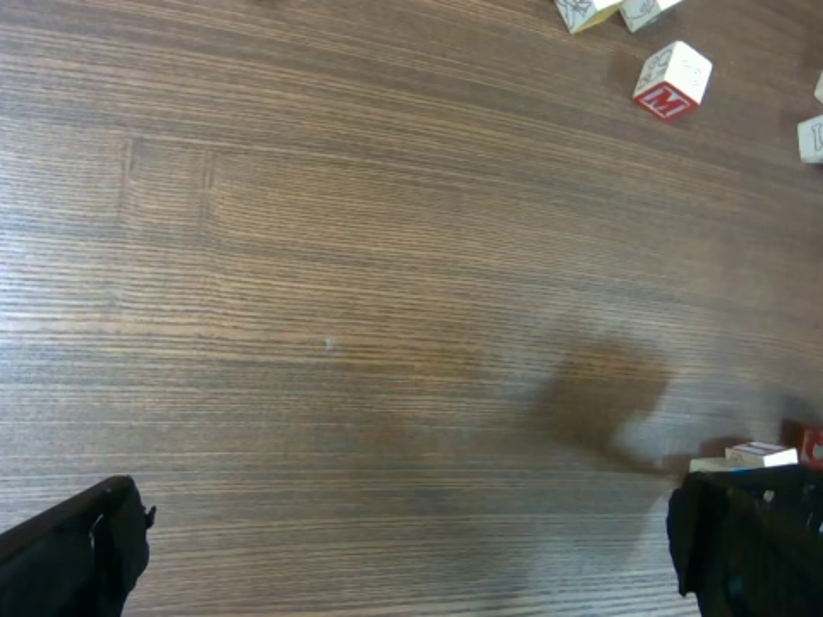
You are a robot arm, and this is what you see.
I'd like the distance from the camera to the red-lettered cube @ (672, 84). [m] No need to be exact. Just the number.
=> 0.34
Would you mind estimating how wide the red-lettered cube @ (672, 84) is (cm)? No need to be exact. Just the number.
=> 4
